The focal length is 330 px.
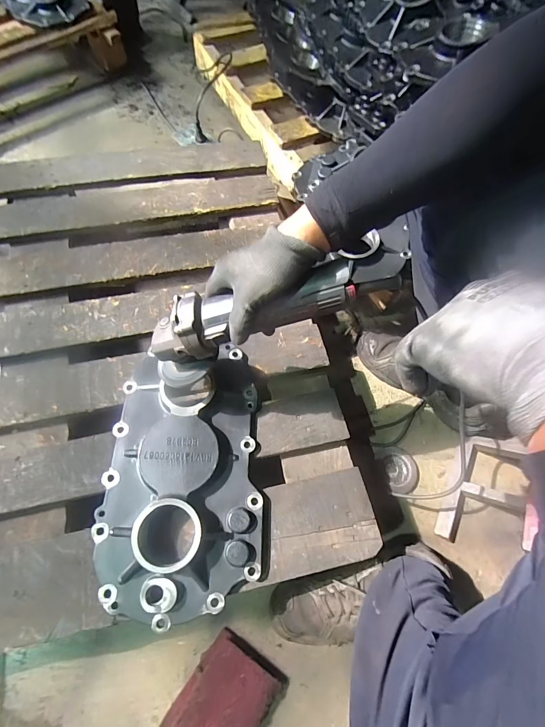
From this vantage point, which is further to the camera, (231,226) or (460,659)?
(231,226)

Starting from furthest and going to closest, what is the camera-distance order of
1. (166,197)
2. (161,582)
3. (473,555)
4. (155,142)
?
(155,142)
(166,197)
(473,555)
(161,582)

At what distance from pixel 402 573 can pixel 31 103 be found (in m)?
1.530

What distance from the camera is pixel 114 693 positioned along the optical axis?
0.478 metres

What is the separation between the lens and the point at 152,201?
2.335 ft

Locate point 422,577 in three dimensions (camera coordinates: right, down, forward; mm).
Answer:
(203, 293, 449)

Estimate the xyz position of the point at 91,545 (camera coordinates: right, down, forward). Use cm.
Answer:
(-25.0, 25.1, 43.8)

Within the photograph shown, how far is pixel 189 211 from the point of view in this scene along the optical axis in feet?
2.344

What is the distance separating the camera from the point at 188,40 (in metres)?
1.281

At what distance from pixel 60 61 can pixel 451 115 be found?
1388 mm

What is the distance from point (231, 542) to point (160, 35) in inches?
66.15

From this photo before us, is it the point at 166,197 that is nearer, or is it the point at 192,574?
the point at 192,574

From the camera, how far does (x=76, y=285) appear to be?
0.620 meters

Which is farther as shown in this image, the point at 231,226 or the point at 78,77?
the point at 78,77

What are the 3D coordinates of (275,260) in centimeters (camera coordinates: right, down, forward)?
(0.2, -10.0, 33.6)

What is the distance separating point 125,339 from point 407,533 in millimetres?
618

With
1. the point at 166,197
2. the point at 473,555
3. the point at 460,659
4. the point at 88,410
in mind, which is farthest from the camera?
the point at 166,197

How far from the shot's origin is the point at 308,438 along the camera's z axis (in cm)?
52.6

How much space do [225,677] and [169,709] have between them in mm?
97

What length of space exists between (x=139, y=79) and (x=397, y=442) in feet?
4.446

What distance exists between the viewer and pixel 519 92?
270mm

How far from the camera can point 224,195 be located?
0.738 meters

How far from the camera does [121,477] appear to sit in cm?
46.7
